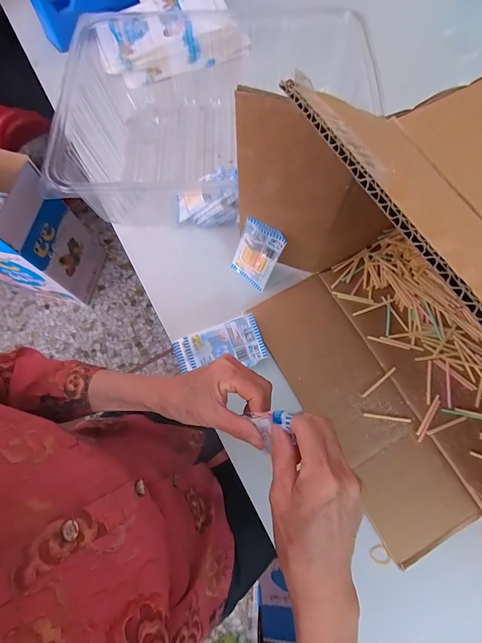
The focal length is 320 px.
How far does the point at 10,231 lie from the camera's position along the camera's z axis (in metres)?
0.859

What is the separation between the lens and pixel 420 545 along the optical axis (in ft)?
1.200

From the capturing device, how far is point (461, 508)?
37.6 cm

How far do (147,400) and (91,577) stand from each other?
0.453ft

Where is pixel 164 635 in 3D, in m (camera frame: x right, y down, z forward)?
(-0.057, 0.237, 0.234)

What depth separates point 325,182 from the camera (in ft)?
1.059

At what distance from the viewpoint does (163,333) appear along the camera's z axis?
3.755 ft

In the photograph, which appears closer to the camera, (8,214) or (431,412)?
(431,412)

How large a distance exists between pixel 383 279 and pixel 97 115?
1.671 ft

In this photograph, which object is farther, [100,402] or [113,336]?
[113,336]

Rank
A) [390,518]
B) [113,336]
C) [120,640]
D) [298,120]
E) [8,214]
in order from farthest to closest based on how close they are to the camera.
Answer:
[113,336] > [8,214] > [390,518] > [298,120] > [120,640]

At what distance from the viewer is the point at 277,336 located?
0.459 metres

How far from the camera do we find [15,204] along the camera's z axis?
2.776ft

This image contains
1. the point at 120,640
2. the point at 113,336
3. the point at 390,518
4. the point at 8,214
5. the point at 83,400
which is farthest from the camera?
the point at 113,336

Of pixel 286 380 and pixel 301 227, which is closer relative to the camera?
pixel 301 227

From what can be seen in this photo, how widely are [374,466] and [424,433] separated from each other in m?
0.079

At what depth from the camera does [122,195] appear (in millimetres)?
502

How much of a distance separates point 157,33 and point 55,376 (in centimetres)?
64.5

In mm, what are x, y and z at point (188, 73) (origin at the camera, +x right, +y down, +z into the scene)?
(-100, -482, 633)

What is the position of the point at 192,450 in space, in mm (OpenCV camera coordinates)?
(-78, 212, 514)

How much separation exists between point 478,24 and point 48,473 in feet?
4.800

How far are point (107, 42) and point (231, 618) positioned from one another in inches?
53.97

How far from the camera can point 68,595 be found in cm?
21.5
